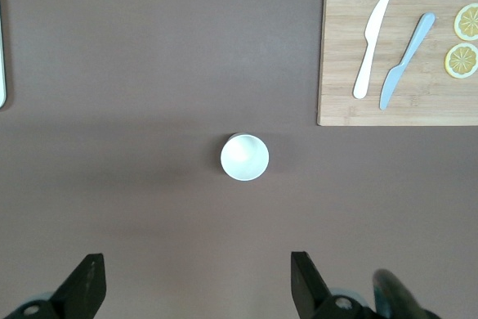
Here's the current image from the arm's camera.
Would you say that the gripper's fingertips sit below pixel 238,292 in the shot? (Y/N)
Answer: N
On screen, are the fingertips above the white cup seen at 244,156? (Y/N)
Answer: N
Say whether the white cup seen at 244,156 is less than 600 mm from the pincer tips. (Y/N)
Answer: Y
